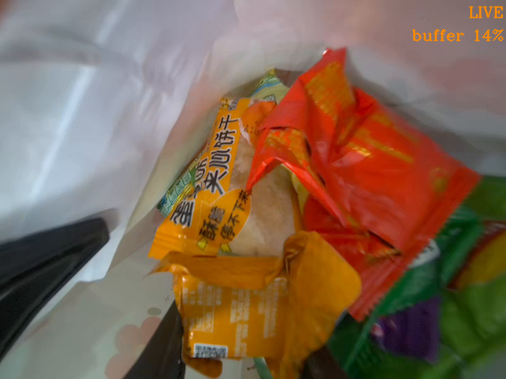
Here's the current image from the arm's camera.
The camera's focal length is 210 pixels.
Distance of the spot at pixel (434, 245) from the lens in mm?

106 mm

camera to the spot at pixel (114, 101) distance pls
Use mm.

60 mm

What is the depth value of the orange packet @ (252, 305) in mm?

78 mm

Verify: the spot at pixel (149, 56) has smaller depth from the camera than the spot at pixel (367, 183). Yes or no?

yes

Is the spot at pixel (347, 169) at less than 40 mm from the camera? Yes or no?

no

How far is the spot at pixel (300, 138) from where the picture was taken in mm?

83 mm

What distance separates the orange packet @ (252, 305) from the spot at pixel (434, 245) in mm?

90 mm

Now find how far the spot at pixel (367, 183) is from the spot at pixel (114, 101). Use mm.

98 mm

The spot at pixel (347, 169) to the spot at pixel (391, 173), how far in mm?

17 mm

